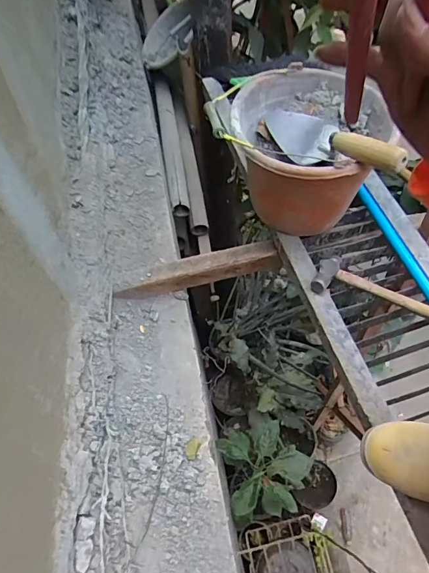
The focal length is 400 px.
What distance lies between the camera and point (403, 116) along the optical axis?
29.4cm

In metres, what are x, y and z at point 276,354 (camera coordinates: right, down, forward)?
(0.310, 0.334, 1.918)

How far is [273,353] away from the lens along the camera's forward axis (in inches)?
75.09

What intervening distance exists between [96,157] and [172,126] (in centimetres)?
48.5

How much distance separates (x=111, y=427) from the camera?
24.51 inches

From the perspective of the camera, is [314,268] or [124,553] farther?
[314,268]

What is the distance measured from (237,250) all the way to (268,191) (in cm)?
15.2

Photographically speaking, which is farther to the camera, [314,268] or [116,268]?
[116,268]

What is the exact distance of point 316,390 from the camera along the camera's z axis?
1.934 metres

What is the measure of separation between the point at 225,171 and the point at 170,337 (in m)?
0.961

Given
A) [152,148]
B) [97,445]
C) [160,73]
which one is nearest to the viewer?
[97,445]

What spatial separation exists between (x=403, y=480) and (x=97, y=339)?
1.664ft

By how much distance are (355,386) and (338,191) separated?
31.4 cm

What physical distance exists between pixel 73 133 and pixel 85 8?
0.571m

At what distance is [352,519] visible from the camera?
7.299 ft

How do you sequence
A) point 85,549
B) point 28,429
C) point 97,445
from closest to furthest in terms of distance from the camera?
point 28,429
point 85,549
point 97,445

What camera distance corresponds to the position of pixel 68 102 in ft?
3.361

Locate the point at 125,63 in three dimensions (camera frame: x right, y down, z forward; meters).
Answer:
(-0.250, -0.645, 1.247)

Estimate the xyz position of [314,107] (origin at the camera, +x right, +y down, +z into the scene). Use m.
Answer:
(0.184, -0.322, 0.730)

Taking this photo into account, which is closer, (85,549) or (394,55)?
(394,55)

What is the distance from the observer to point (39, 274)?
0.558 metres

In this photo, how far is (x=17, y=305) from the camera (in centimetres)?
48.3

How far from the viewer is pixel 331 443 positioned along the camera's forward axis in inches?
94.85
